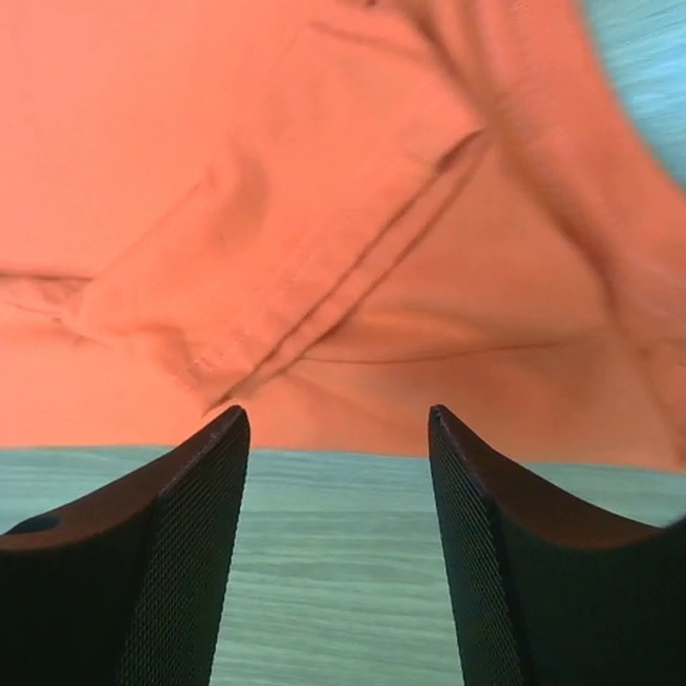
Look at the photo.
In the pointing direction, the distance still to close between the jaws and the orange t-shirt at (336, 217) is 2.9 in.
